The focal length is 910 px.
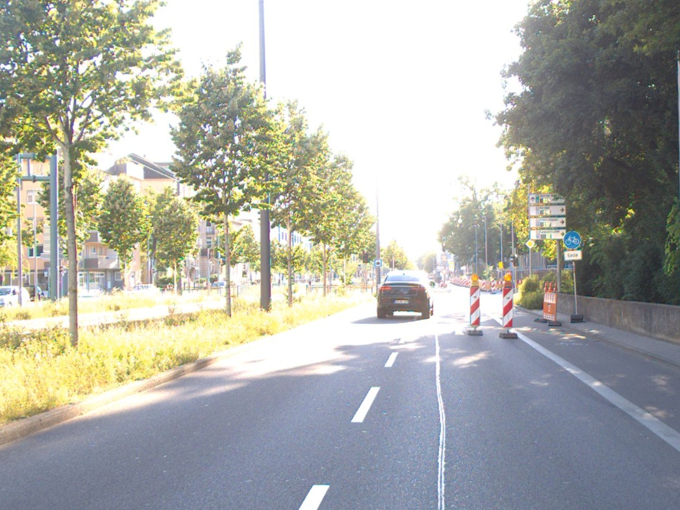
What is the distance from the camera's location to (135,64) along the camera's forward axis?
511 inches

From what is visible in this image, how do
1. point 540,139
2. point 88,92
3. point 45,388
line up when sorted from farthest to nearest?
point 540,139, point 88,92, point 45,388

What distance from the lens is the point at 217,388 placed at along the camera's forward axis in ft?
42.5

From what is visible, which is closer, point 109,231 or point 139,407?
point 139,407

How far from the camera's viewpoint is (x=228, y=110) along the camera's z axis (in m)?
22.8

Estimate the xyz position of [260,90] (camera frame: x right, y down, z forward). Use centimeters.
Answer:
(-202, -403, 2378)

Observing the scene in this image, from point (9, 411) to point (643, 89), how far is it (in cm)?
1857

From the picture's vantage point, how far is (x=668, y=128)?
73.5 ft

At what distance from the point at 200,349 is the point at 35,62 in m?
5.52

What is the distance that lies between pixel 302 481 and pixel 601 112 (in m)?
19.1

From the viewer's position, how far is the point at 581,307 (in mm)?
31946

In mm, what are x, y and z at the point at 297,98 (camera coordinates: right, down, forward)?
(-1545, -5467, 33779)

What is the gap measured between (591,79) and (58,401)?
18.8 meters

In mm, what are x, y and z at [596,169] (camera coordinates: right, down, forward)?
(7401, -2360, 25700)

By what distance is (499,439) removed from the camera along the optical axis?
8.59m

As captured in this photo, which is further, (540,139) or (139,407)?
(540,139)

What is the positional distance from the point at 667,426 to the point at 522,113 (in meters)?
20.2

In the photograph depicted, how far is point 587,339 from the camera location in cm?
2344

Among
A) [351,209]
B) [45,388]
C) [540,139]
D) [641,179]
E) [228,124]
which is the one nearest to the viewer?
[45,388]

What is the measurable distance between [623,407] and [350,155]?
3399cm

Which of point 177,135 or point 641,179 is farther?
point 641,179

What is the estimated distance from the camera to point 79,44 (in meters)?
13.1

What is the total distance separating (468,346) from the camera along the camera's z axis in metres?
20.9
